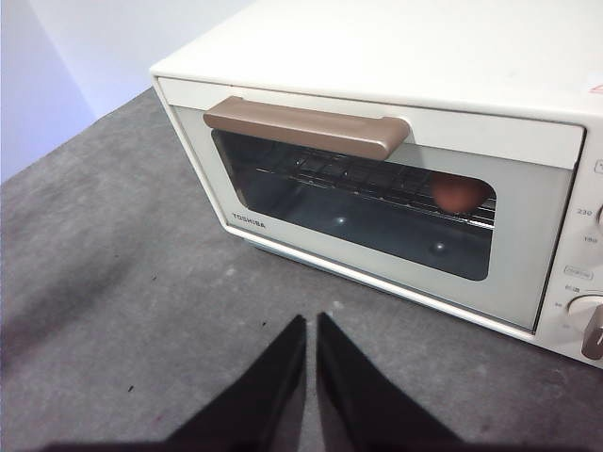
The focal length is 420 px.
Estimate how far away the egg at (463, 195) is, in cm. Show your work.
True size ≈ 3.2 cm
Edge pixels: (432, 190), (486, 199)
Size in the image = √((486 − 432)² + (199 − 190)²) = 55 px
Depth = focal length × true size ÷ size in the image = 420 × 3.2 ÷ 55 = 24.4 cm
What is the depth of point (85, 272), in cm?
48.2
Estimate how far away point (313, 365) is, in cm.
34.1
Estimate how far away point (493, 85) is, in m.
0.207
